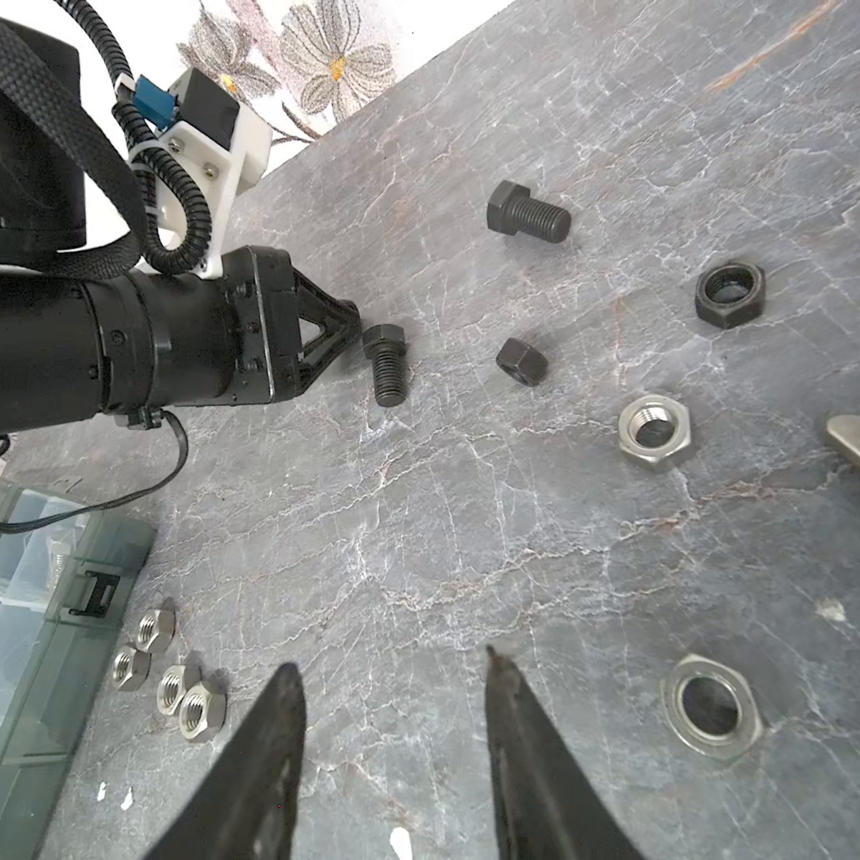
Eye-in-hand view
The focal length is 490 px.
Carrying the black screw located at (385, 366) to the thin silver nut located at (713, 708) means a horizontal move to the right in the frame.
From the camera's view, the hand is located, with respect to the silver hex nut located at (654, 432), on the left.
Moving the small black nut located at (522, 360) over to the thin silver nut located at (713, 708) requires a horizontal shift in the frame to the right.
